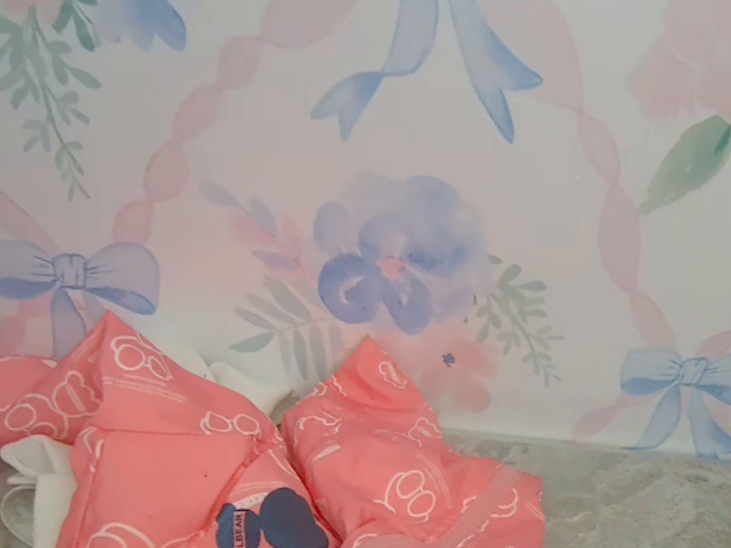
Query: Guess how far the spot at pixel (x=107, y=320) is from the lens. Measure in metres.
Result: approx. 0.450 metres
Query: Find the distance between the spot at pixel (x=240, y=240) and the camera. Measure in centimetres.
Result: approx. 60.2 centimetres
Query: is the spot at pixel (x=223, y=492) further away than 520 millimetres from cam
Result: no
